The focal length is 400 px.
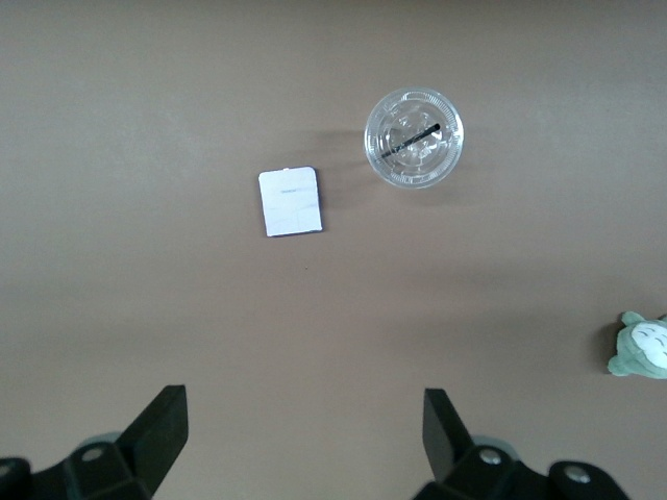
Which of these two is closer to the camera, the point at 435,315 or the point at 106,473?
the point at 106,473

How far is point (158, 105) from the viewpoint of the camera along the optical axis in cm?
52.2

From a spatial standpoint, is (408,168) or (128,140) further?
(128,140)

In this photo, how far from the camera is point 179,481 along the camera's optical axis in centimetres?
60.8

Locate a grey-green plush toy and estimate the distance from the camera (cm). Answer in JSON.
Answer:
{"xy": [640, 347], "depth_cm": 52.6}

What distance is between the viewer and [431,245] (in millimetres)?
555

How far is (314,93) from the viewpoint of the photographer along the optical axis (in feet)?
1.71

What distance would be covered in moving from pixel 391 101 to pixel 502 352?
0.40 m

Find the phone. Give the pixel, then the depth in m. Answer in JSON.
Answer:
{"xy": [292, 203], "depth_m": 0.535}

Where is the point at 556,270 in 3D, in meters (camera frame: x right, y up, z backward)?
(0.308, -0.026, -0.562)

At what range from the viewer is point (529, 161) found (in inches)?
21.18

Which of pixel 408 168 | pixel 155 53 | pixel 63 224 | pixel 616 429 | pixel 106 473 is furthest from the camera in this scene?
pixel 616 429

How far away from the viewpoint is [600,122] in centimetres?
53.0

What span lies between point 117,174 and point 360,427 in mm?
494

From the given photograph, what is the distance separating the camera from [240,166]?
21.08 inches

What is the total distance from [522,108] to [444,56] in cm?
12.4

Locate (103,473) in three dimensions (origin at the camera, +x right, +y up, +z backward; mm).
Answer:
(-57, -55, -98)

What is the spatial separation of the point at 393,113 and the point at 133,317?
44.6 cm

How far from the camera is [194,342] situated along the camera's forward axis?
573 millimetres

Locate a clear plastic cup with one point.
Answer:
(414, 138)
